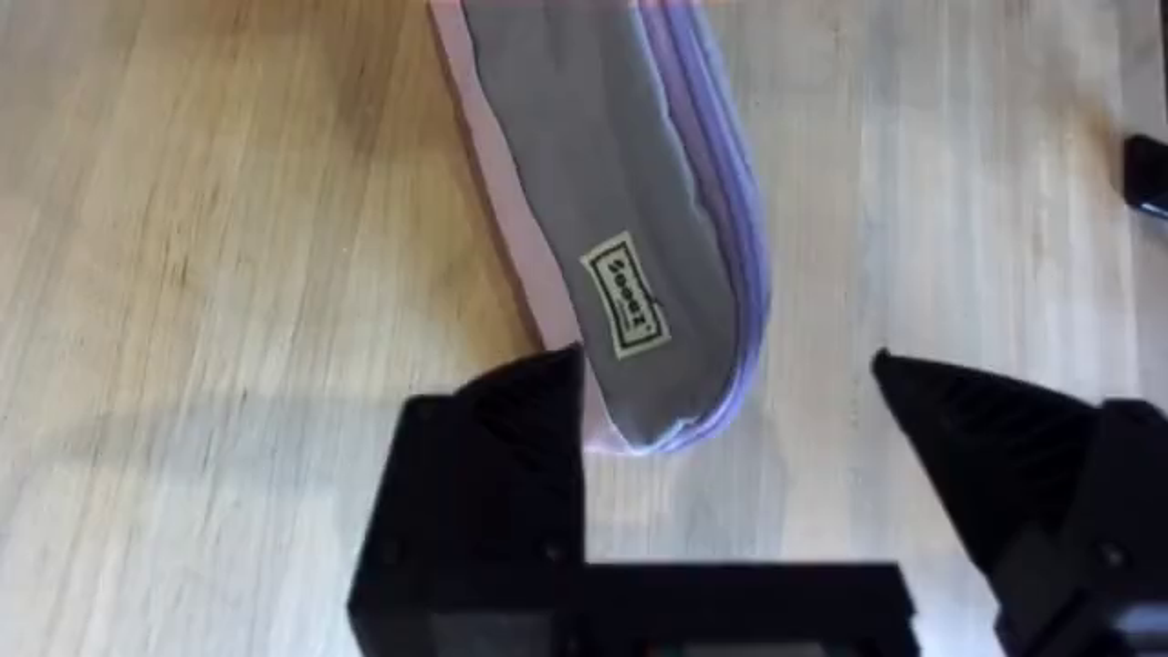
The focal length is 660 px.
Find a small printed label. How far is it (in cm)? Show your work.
Pixel: (639, 325)
Edges: (606, 243), (645, 349)
Apparent span = √((645 − 606)² + (349 − 243)²) = 113 px
True span ≈ 3.8 cm
Distance = focal length × true span / apparent span = 660 × 3.8 / 113 = 22.2 cm
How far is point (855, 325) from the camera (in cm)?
32.1
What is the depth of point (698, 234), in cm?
20.2
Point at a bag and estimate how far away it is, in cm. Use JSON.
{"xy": [606, 135], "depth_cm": 21.7}
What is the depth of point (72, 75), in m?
0.25
